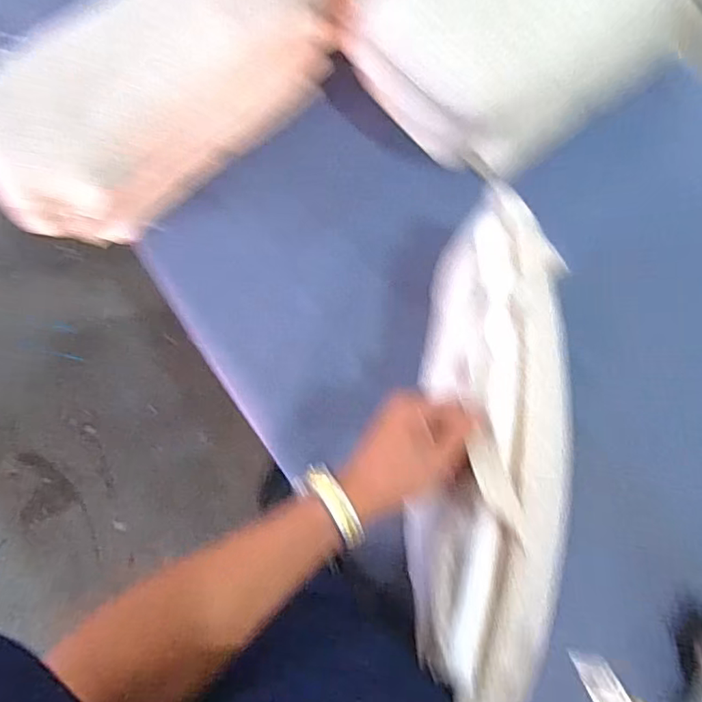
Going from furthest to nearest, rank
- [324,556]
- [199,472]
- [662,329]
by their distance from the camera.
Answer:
[199,472] > [662,329] > [324,556]

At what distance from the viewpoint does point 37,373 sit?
1412 mm

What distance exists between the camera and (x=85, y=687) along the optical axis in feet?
0.98

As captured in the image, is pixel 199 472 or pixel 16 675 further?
pixel 199 472

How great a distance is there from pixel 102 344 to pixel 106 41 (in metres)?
1.00

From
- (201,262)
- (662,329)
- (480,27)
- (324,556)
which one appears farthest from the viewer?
(662,329)

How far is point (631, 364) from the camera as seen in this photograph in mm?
756

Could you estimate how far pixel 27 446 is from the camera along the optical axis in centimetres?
135.5

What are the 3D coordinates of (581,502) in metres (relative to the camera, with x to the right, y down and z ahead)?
(0.277, 0.180, 0.708)

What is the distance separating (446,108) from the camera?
580 millimetres

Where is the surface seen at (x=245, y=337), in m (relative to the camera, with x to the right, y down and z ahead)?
(-0.131, -0.018, 0.659)

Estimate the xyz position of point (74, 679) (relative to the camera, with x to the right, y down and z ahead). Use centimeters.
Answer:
(-14.8, 17.3, 29.7)

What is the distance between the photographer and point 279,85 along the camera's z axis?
0.66 metres

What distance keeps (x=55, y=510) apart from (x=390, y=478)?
123.8cm

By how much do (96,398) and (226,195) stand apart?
94.3cm

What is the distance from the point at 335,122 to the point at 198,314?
31.0cm

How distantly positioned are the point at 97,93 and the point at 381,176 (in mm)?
348

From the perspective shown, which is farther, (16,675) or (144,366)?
(144,366)

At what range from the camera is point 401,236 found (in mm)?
662

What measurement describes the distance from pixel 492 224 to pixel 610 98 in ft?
1.32

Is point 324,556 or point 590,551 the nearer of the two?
point 324,556

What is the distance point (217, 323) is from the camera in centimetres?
66.2

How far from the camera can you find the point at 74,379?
55.37 inches
